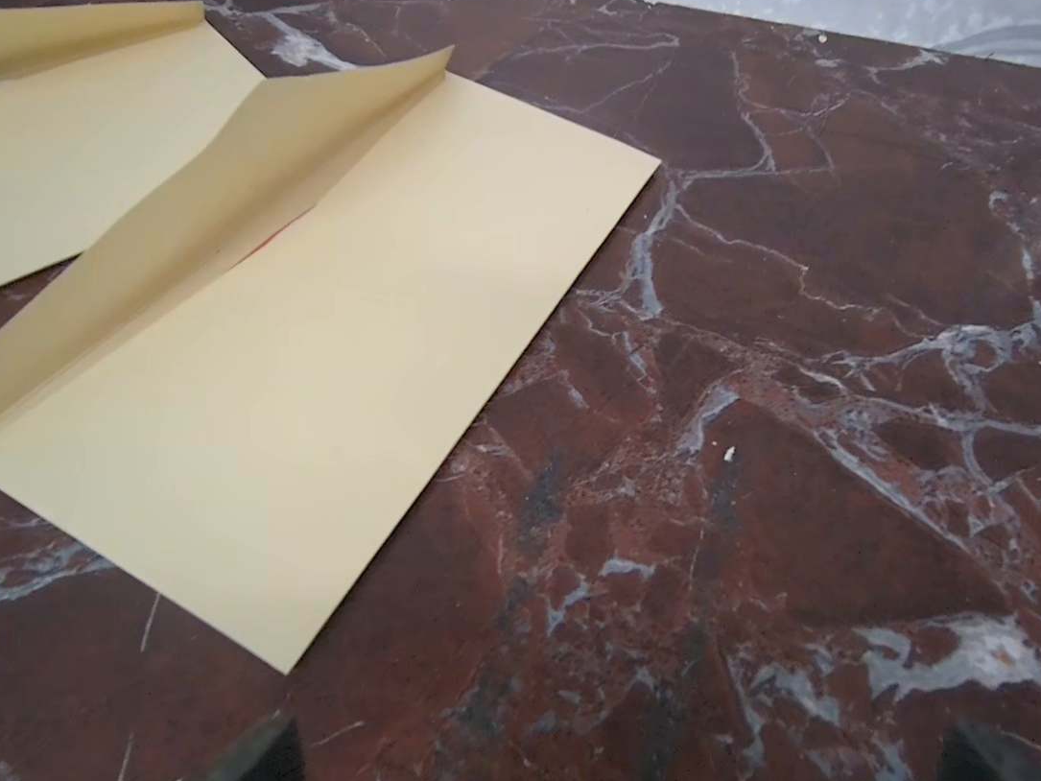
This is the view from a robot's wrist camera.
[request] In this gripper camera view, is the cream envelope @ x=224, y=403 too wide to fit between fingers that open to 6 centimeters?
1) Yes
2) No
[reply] 1
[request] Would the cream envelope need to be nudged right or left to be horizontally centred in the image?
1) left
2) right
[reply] 2
